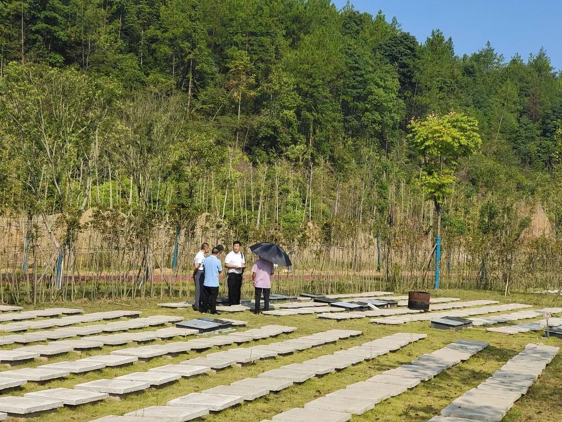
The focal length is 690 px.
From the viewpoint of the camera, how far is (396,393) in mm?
8555

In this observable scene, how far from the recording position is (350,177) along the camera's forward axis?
44219mm

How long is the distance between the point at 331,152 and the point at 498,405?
158 ft

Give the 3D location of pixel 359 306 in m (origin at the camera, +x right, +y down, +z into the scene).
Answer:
(2.00, 2.41, 17.45)

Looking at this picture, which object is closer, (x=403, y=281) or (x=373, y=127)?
(x=403, y=281)

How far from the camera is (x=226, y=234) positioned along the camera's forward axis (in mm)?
19172

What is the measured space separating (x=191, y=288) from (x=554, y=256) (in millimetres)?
13138

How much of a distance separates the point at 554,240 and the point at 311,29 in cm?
4917

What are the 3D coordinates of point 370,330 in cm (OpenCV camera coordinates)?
(187, 249, 1437)

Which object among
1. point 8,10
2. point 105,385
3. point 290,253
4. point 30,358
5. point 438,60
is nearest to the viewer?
point 105,385

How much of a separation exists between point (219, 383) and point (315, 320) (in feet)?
21.8

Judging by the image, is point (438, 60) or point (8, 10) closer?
point (8, 10)

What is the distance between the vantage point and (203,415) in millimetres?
7176

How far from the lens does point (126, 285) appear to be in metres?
17.4

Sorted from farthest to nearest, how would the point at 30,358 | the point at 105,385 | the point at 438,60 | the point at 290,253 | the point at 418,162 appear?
the point at 438,60 > the point at 418,162 > the point at 290,253 > the point at 30,358 > the point at 105,385

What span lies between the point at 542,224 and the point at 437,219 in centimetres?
2680

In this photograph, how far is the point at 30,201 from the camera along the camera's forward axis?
1605 centimetres

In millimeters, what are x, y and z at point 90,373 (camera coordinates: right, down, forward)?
(-2462, 2100, 8891)

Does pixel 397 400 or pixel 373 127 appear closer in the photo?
pixel 397 400

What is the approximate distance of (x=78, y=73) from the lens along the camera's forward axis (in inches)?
959

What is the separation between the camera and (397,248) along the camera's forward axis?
75.8 ft

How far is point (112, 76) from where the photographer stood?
48.1 meters

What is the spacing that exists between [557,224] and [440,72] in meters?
38.6
